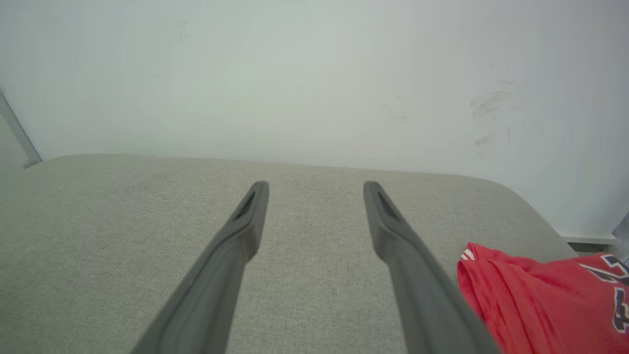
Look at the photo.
From the camera, how far is the spot at pixel (x=513, y=163)? Reply in plain English.
Roughly 0.622 meters.
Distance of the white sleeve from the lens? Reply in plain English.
This image doesn't seem to have a white sleeve in it.
Estimate the distance from the camera to the crumpled red jersey garment. Reply in plain English.
It's roughly 0.213 meters from the lens.
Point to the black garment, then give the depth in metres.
No black garment in view, so I can't say.
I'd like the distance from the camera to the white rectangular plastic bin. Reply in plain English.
I can't tell, because I don't see any white rectangular plastic bin.
depth check: the spot at pixel (x=302, y=322) vs the spot at pixel (x=167, y=131), which is farther
Reply in plain English.
The spot at pixel (x=167, y=131) is more distant.
